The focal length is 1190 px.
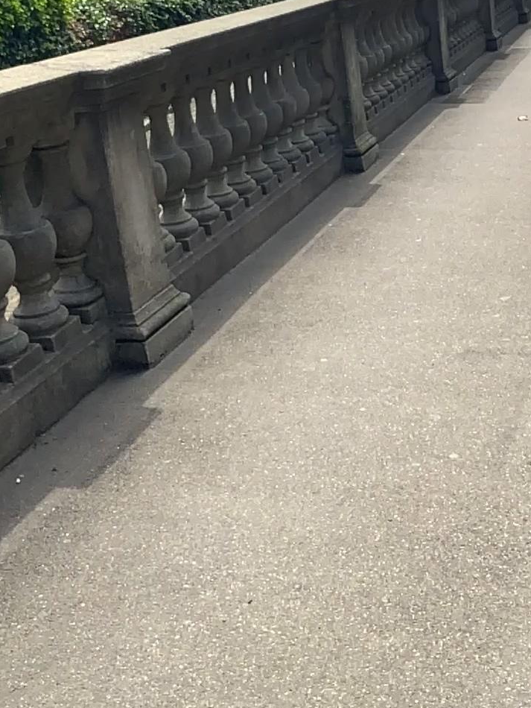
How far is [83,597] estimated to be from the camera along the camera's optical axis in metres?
2.84

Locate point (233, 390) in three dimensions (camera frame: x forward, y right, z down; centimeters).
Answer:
(392, -10, 12)

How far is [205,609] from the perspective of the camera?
9.02 ft

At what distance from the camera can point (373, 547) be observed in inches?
115

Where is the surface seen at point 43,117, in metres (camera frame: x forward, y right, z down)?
(3.67, -0.68, -0.73)

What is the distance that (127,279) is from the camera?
4.17 m

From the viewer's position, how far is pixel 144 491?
3.31m

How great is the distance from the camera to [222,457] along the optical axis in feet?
11.4

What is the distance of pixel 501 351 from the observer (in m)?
4.05

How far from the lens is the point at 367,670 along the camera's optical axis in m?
2.48

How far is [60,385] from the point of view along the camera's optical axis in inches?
153
